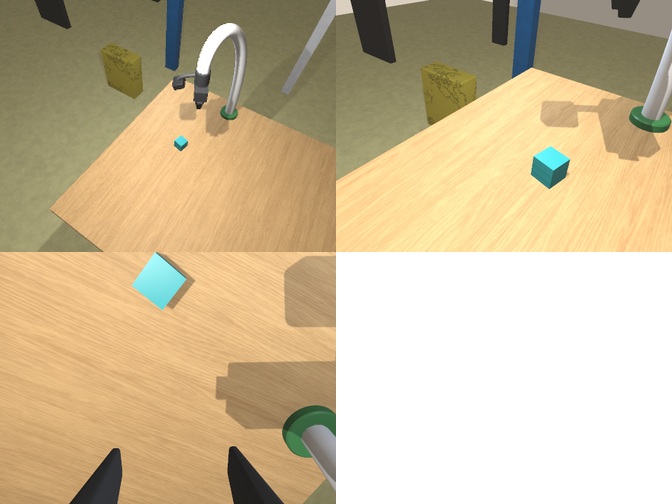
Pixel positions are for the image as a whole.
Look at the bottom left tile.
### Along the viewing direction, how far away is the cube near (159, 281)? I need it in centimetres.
Its depth is about 30.8 centimetres.

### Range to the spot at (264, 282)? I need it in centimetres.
Somewhere near 34.8 centimetres.

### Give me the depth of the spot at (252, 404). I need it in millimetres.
Around 424 millimetres.

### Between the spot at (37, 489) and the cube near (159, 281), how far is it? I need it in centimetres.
The distance is about 43.8 centimetres.

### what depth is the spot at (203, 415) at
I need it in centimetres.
43.4 centimetres from the camera.

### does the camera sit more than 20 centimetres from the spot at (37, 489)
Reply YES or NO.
YES

